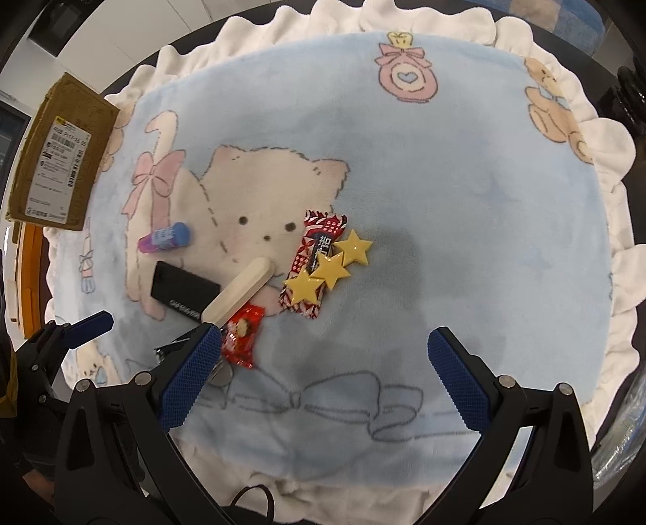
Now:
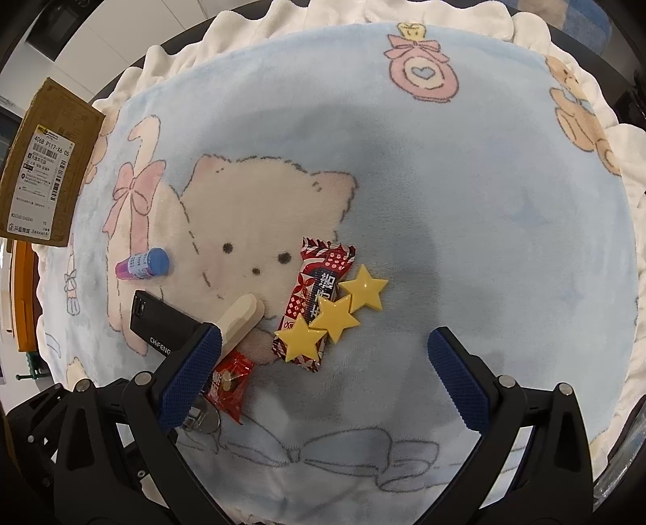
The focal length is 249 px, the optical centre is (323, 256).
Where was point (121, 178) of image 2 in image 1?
[140, 166]
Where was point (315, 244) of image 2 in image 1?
[315, 215]
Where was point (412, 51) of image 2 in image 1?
[399, 58]
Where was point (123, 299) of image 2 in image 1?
[143, 271]
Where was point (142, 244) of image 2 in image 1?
[163, 222]
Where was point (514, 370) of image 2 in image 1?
[485, 325]
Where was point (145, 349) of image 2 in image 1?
[163, 314]
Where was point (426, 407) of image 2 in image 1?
[409, 353]
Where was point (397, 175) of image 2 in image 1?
[381, 162]
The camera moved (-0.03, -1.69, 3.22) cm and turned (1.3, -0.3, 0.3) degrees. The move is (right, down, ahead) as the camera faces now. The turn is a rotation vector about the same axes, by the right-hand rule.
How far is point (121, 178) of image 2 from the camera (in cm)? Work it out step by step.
In image 1: (140, 166)
Lens distortion: too large to triangulate
Depth by eye ≈ 17.6 cm
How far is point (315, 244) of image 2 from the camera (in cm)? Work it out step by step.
In image 1: (315, 215)
Lens distortion: small
With the camera's turn undone = (315, 215) rotated by (-1.3, 0.3, -0.3) degrees = (316, 221)
Disparity in y = 221 - 244 = -23 px
Pixels from centre = 221 - 256 = -35 px
Depth = (focal length × move down - pixels from centre × move ahead) / disparity = (249 × (-1.69) - (-35) × 3.22) / (-23) = (-420.81 - (-112.7)) / (-23) = -308.11 / (-23) = 13.4 cm
